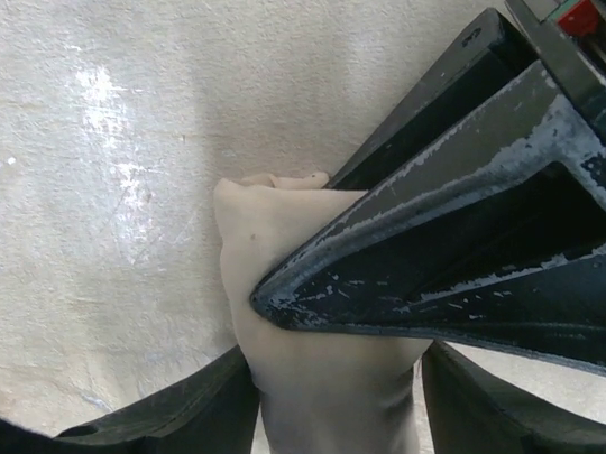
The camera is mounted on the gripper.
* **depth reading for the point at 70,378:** 15 cm
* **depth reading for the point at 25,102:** 13 cm
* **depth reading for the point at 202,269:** 14 cm
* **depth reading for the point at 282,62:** 13 cm
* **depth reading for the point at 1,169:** 13 cm
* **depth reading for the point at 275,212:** 11 cm
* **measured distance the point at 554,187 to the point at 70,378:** 15 cm
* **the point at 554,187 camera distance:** 8 cm
